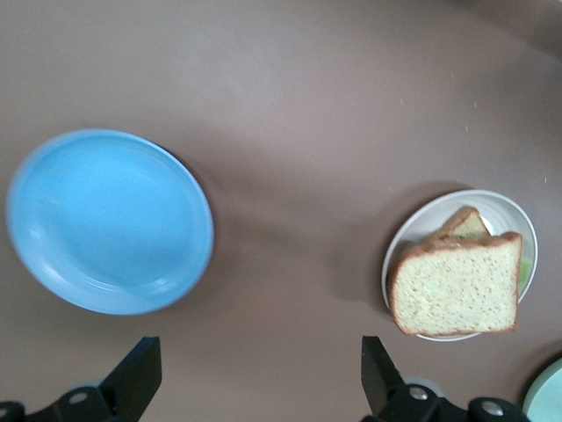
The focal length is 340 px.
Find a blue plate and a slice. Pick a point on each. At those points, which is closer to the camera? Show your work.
Blue plate: at (110, 220), depth ≈ 37.2 cm
Slice: at (451, 286), depth ≈ 41.2 cm
Compare the depths: 37.2 < 41.2
Closer: blue plate
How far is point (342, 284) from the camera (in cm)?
43.3
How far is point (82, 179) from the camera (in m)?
0.356
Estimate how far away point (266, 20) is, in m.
0.339
